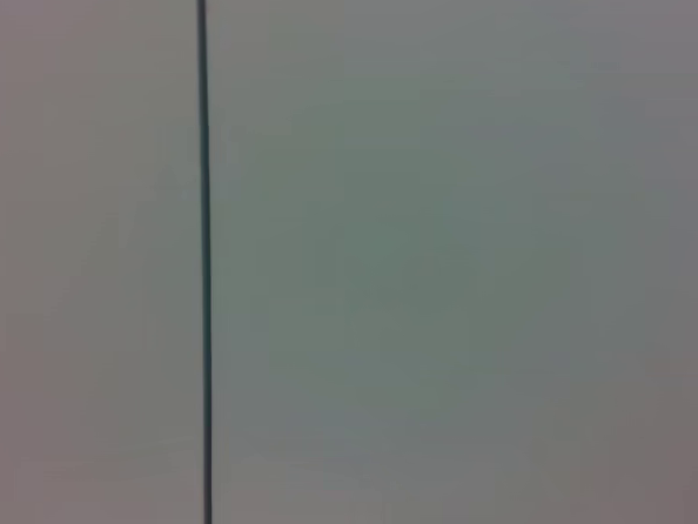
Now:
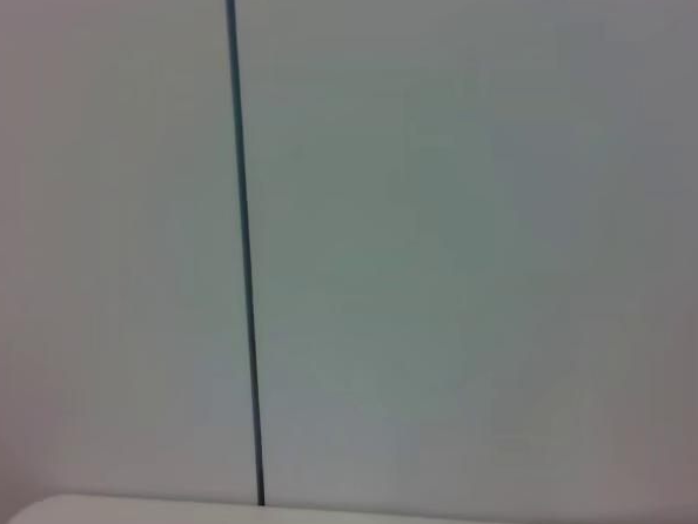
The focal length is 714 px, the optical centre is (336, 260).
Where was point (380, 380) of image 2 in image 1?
out of view
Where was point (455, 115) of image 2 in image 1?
[420, 382]
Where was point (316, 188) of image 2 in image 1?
[282, 449]
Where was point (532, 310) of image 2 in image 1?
out of view
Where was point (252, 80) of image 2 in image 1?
[223, 341]
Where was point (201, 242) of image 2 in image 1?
[160, 501]
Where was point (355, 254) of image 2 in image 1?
[320, 519]
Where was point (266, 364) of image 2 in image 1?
out of view
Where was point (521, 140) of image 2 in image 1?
[486, 409]
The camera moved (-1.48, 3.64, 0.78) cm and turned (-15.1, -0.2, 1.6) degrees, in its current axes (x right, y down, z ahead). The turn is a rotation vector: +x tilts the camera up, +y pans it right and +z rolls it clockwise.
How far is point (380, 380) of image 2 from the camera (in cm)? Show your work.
Match in image 1: out of view, so can't triangulate
Depth ~ 41.6 cm
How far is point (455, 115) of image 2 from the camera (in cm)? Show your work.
Match in image 1: (420, 382)
Lens distortion: small
With the camera's turn undone = (420, 382) rotated by (15.1, 0.2, -1.6) degrees = (422, 190)
Shift in y = 190 - 115 = 75 px
Pixels from centre = 190 - 260 = -70 px
Depth = (focal length * move down - pixels from centre * move ahead) / shift = (714 * 3.64 - (-70) * 0.78) / 75 = (2598.96 - (-54.6)) / 75 = 2653.56 / 75 = 35.4 cm
